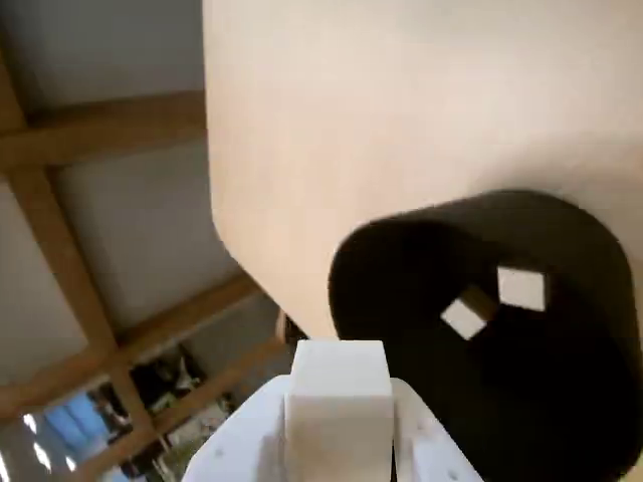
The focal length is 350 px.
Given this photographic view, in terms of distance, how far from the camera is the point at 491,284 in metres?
0.23

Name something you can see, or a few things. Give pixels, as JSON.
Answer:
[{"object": "white block", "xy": [339, 401]}]
